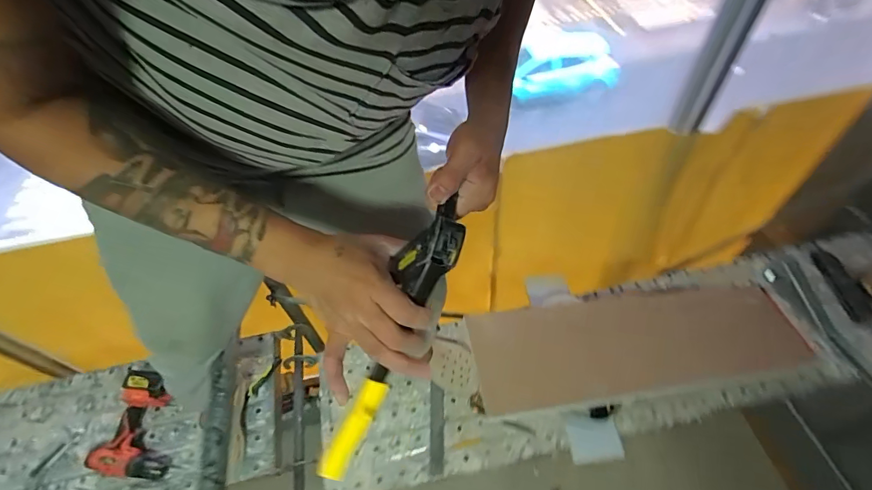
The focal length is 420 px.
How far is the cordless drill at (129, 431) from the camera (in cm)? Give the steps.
Opposite edges: (144, 362), (144, 479)
Physical span ≈ 29.1 cm
Span in pixels = 479 - 362 = 117 px
Depth = focal length * physical span / span in pixels = 420 * 29.1 / 117 = 104.5 cm
